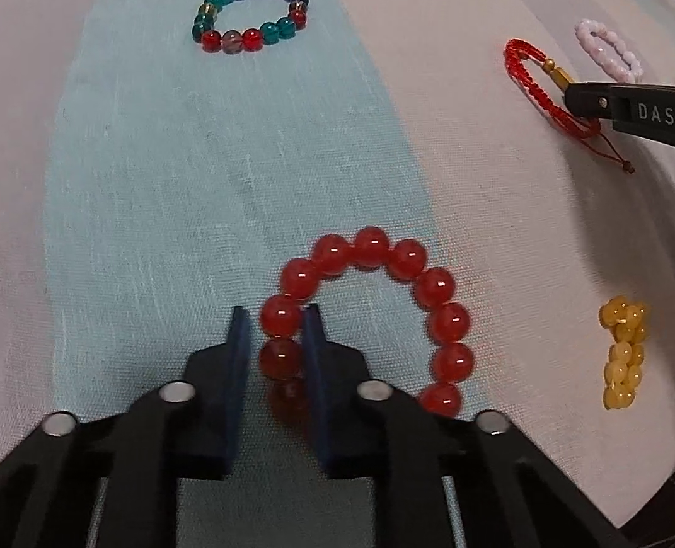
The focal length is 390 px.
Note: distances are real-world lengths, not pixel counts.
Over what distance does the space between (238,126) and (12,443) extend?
146 millimetres

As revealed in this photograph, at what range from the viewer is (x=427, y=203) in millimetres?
140

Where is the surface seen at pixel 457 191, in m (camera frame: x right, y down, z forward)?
(0.047, -0.031, 0.144)

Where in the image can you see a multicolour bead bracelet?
[251,15]

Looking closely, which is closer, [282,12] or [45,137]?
[45,137]

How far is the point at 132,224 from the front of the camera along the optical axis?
0.391ft

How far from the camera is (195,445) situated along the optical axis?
0.221 ft

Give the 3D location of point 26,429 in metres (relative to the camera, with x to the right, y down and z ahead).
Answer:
(-0.099, 0.057, 0.091)

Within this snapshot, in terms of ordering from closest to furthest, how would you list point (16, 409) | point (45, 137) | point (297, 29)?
point (16, 409)
point (45, 137)
point (297, 29)

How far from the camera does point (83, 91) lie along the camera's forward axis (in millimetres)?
133

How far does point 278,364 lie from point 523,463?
75 millimetres

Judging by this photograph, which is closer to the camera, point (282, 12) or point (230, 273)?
point (230, 273)

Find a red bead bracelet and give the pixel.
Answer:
(428, 285)

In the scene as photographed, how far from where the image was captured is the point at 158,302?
11.4cm

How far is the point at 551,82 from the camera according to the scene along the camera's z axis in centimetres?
17.7

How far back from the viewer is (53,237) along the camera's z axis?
4.39 inches

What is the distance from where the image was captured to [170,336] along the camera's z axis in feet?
0.366

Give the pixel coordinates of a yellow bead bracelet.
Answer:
[623,351]

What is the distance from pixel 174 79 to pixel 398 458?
0.530 feet

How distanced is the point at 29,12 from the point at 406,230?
0.897 feet
